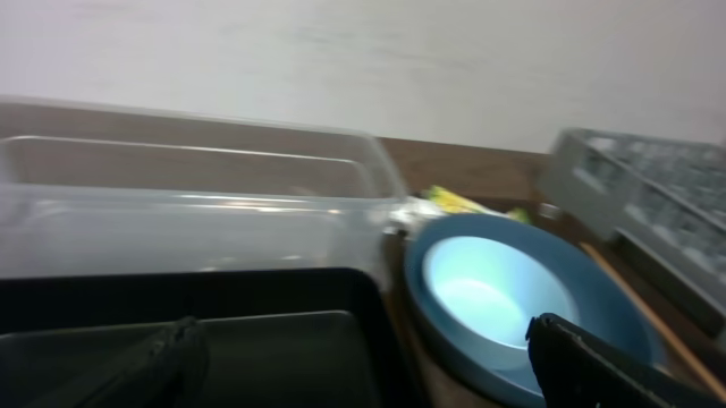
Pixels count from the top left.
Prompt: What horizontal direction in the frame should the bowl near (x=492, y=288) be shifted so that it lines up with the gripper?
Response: Left

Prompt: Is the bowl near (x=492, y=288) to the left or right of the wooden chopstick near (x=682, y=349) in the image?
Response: Left

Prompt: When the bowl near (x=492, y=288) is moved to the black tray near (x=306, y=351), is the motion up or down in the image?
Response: Down

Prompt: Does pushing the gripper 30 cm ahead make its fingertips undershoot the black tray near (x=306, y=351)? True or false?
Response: False

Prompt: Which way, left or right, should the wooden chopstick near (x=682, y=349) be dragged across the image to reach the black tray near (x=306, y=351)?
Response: Left

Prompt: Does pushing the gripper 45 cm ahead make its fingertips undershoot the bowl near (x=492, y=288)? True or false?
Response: False

